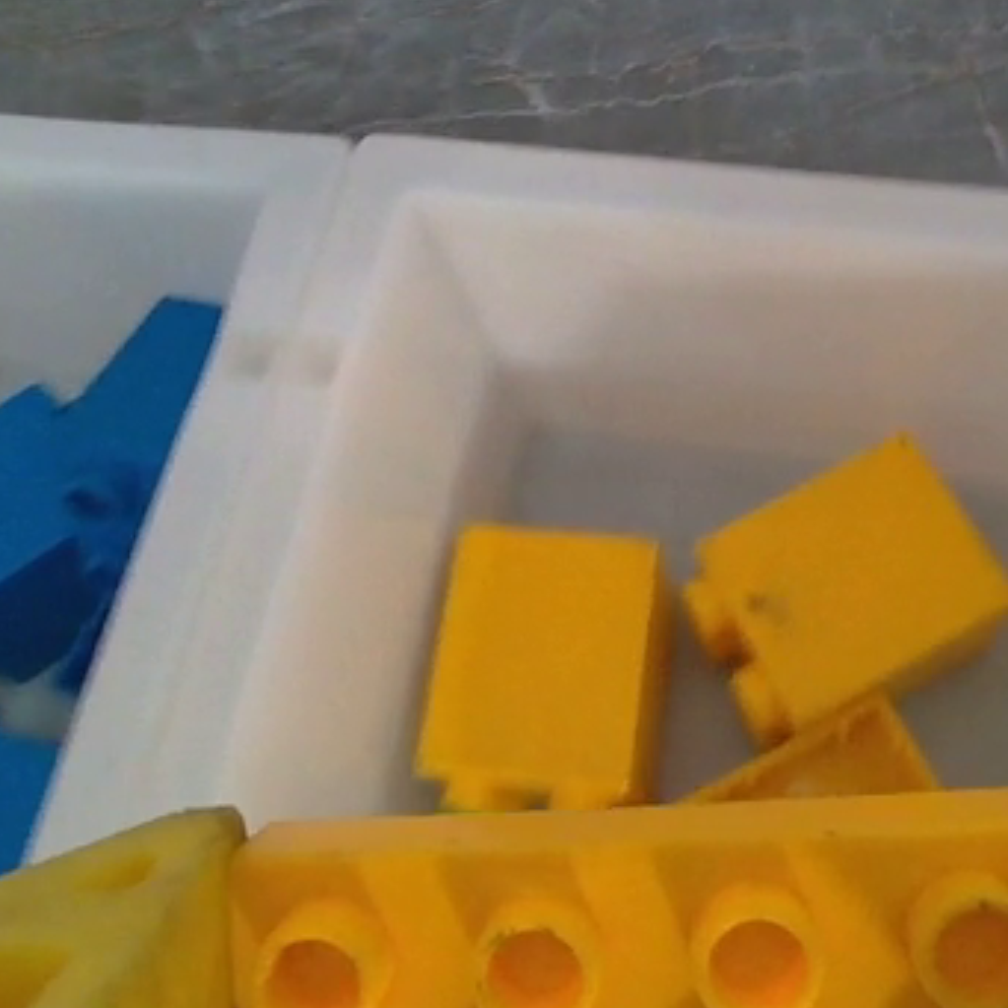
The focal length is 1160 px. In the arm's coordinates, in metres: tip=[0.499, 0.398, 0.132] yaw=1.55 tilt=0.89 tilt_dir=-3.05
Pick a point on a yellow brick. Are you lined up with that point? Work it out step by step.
Yellow brick: pixel (648, 959)
Spot straight below the gripper: (663, 880)
Error right in the image ≈ 0.000 m
Error up in the image ≈ -0.006 m
Image right, in the arm's axes = (cos(yaw), sin(yaw)) = (cos(1.55), sin(1.55)) = (0.021, 1.000)
Image up, in the arm's axes = (-sin(yaw), cos(yaw)) = (-1.000, 0.021)
Move = error right × image right + error up × image up = 0.000 × (0.021, 1.000) + (-0.006) × (-1.000, 0.021) = (0.006, 0.000) m
New position = tip + move = (0.499, 0.398) + (0.006, 0.000) = (0.505, 0.398) m
Distance to move = √(0.006² + 0.000²) = 0.006 m
Lined up (within 0.02 m)? 0.006 < 0.02, so yes
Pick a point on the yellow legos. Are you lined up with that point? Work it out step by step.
Yellow legos: pixel (855, 574)
Spot straight below the gripper: (663, 880)
Error right in the image ≈ 0.020 m
Error up in the image ≈ 0.047 m
Image right, in the arm's axes = (cos(yaw), sin(yaw)) = (cos(1.55), sin(1.55)) = (0.021, 1.000)
Image up, in the arm's axes = (-sin(yaw), cos(yaw)) = (-1.000, 0.021)
Move = error right × image right + error up × image up = 0.020 × (0.021, 1.000) + 0.047 × (-1.000, 0.021) = (-0.047, 0.021) m
New position = tip + move = (0.499, 0.398) + (-0.047, 0.021) = (0.452, 0.419) m
Distance to move = √((-0.047)² + 0.021²) = 0.051 m
Lined up (within 0.02 m)? 0.051 ≥ 0.02, so no
